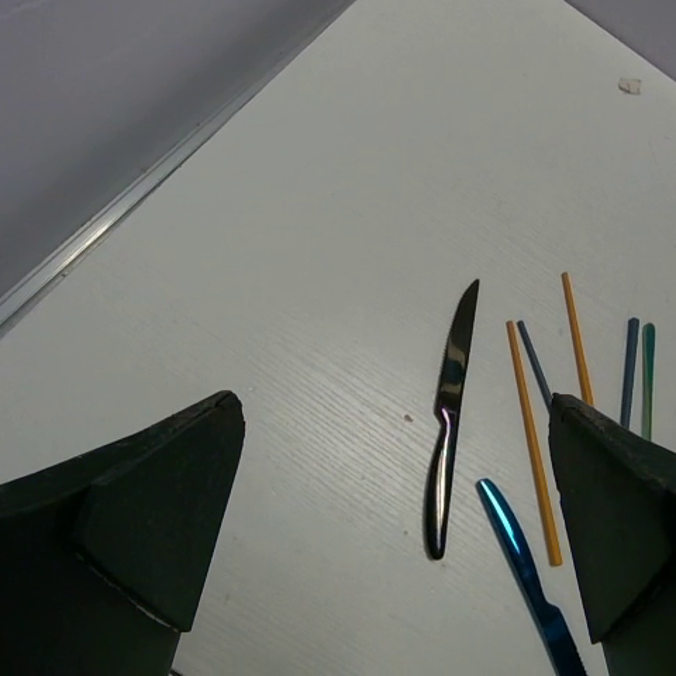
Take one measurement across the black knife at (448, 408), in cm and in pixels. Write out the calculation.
Physical size ≈ 19.9 cm
Opposite edges: (430, 555), (463, 293)
Size in pixels = √((463 - 430)² + (555 - 293)²) = 264 px
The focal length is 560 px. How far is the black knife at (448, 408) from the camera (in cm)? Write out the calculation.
Distance = focal length · physical size / size in pixels = 560 · 19.9 / 264 = 42.2 cm
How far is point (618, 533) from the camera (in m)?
0.097
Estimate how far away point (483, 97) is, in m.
0.522
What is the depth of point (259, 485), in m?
0.366
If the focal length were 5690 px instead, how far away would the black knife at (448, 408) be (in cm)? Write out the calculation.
Distance = focal length · physical size / size in pixels = 5690 · 19.9 / 264 = 428.9 cm
